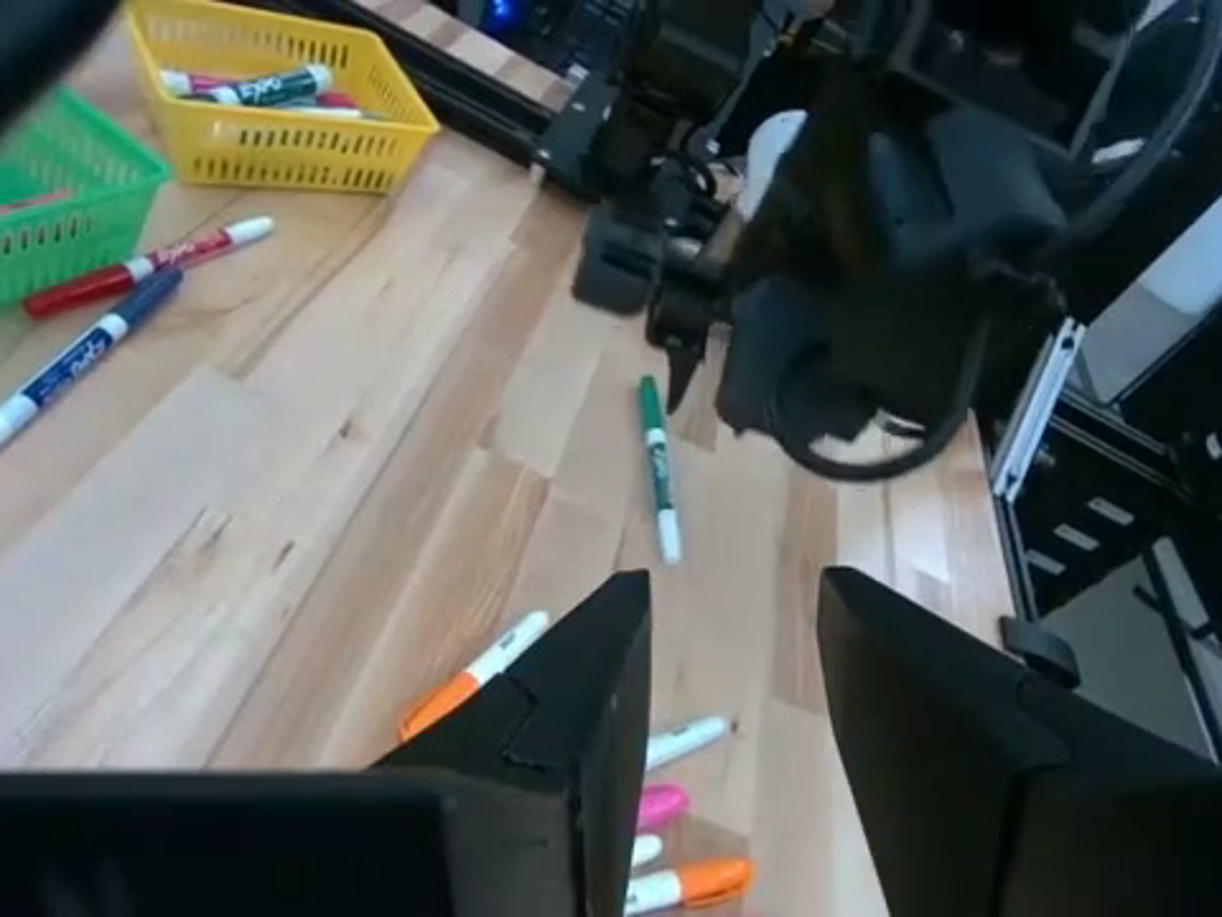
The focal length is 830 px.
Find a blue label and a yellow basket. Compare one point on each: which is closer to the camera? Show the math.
Blue label: pixel (82, 355), depth: about 34.9 cm
Yellow basket: pixel (258, 149), depth: about 45.7 cm
Compare the depths: 34.9 < 45.7
Closer to the camera: blue label
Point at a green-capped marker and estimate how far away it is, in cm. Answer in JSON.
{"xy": [665, 526], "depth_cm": 44.7}
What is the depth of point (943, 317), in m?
0.242
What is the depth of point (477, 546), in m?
0.388
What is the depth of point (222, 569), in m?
0.325
